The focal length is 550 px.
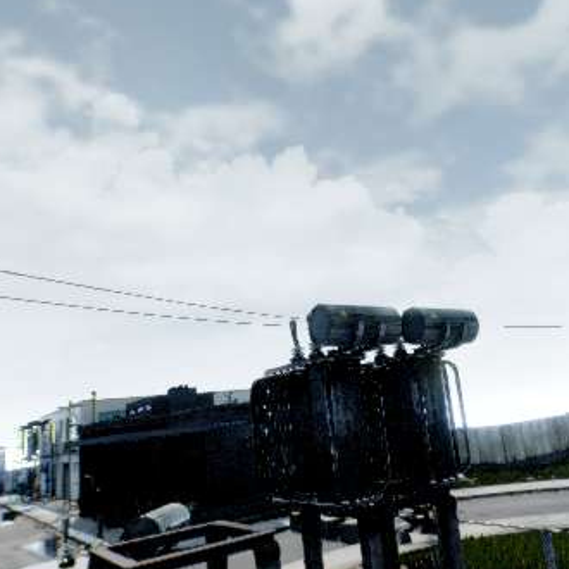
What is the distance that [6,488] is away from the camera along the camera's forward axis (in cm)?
8507

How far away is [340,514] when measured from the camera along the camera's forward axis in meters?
11.2

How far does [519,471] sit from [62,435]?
170 ft

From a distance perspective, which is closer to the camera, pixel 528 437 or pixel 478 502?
pixel 478 502

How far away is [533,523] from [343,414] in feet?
56.9

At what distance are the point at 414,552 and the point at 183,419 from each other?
22.3 meters

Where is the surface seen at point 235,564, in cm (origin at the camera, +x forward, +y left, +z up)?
(2421, 191, -1215)

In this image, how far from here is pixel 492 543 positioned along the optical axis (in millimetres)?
19515

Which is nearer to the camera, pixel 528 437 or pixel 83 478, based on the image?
pixel 528 437

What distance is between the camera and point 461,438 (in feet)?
144

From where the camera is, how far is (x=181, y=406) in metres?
44.6

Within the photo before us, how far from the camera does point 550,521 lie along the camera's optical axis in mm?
22573

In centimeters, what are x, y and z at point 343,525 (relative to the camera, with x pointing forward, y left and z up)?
(2539, -293, -1126)

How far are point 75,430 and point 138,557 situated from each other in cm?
5503

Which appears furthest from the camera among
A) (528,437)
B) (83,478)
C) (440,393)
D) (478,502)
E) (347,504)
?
(83,478)

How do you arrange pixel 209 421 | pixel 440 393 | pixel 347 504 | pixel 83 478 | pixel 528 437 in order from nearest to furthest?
pixel 347 504 → pixel 440 393 → pixel 209 421 → pixel 528 437 → pixel 83 478

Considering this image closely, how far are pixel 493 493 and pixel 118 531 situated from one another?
23605 millimetres

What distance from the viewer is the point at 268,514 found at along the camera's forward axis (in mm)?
35656

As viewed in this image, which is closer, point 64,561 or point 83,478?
point 64,561

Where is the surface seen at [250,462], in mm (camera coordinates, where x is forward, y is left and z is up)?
(37665, 1954, -12134)

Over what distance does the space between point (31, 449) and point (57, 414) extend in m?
4.81

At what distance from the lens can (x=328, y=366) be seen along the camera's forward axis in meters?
10.8

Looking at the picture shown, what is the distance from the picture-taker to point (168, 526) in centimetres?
1218
